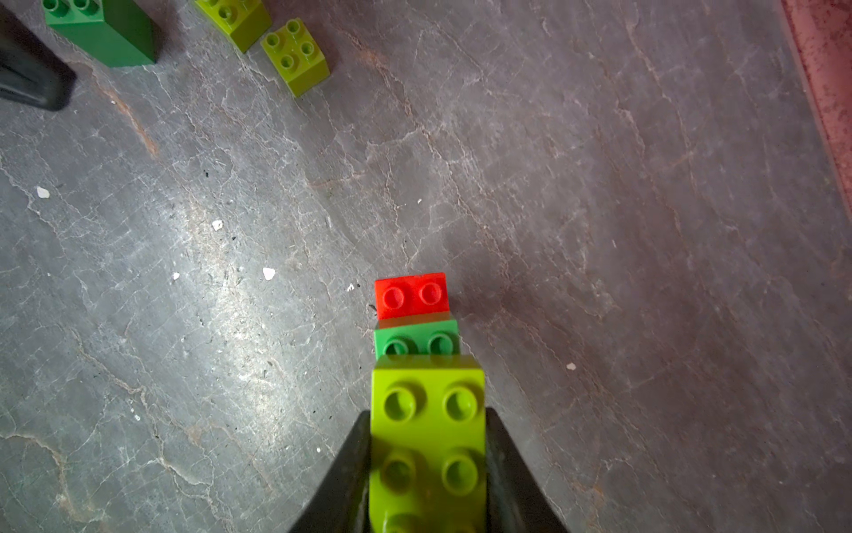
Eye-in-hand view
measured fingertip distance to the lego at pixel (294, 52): 23.0cm
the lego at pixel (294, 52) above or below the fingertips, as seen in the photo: above
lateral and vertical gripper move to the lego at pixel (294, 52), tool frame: 8.9cm to the left, 11.5cm up
